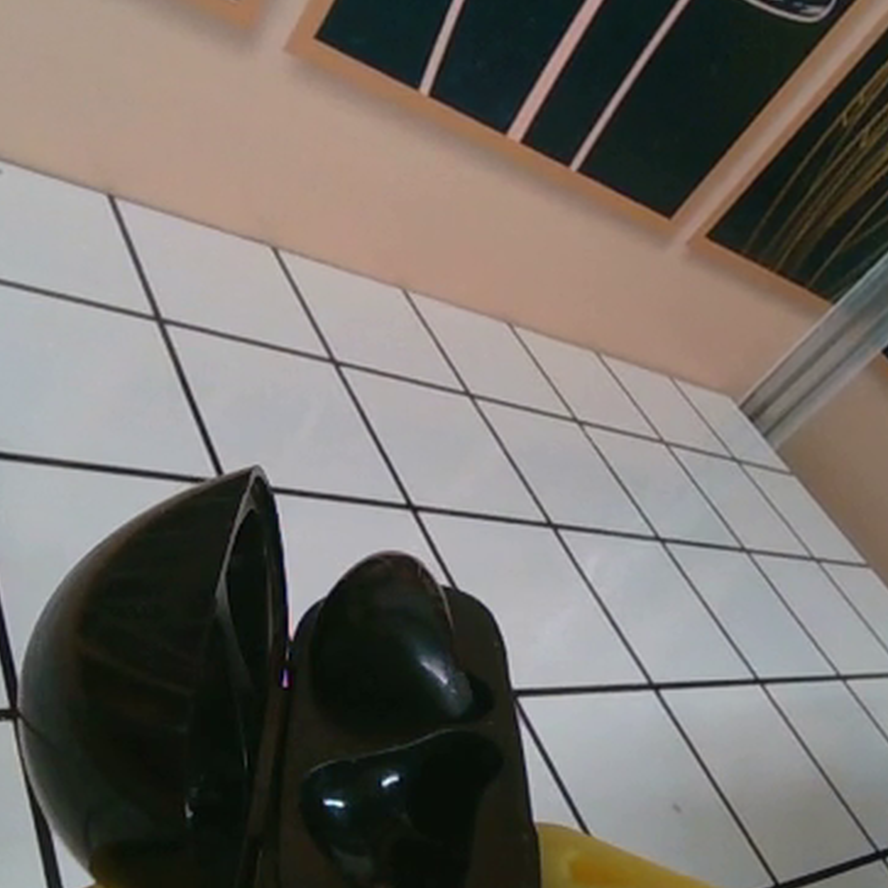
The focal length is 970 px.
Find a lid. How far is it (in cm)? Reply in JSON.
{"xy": [150, 693], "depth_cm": 6.5}
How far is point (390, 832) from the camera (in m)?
0.073
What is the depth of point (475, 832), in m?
0.071
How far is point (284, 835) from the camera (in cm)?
6.9
